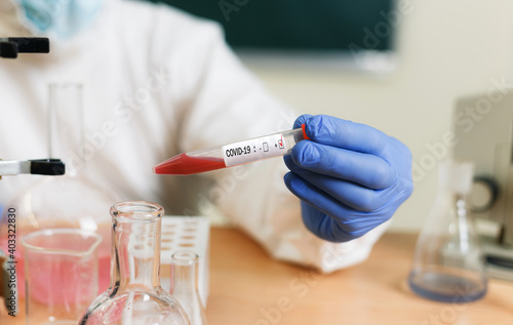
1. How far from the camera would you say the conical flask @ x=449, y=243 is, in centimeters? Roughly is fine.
75 centimeters, roughly.
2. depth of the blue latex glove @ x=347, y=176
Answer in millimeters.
589 millimeters.
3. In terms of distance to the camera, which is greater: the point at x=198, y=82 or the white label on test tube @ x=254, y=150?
The point at x=198, y=82, by depth.
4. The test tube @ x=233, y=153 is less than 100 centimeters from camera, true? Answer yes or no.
Yes.
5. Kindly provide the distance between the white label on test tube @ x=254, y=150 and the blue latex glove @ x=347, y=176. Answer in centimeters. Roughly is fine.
That's roughly 9 centimeters.
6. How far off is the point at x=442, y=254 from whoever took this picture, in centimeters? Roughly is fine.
Its depth is about 74 centimeters.
